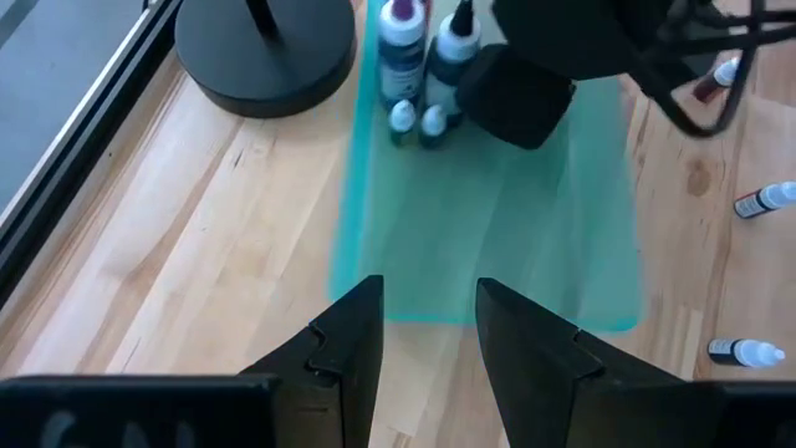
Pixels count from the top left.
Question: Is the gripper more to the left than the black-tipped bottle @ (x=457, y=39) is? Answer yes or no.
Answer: Yes

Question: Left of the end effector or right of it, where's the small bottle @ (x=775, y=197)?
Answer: Right

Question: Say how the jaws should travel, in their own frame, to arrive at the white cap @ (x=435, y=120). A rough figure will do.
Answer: Right: 2 cm, then up: 3 cm, then forward: 22 cm

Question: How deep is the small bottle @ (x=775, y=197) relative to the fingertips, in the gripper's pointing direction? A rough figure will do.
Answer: 19 cm

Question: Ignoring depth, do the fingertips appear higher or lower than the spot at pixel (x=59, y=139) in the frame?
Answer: Lower

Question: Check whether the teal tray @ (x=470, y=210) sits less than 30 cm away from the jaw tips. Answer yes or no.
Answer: Yes

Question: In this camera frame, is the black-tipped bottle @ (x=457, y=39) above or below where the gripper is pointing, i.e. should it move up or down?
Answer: Up

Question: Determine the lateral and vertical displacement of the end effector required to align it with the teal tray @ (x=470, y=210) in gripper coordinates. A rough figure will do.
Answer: Right: 5 cm, then down: 4 cm

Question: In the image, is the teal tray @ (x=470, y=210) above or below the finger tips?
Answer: Above

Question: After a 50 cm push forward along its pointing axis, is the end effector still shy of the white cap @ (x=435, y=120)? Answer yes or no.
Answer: No

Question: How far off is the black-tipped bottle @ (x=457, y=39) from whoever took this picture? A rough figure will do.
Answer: 26 cm

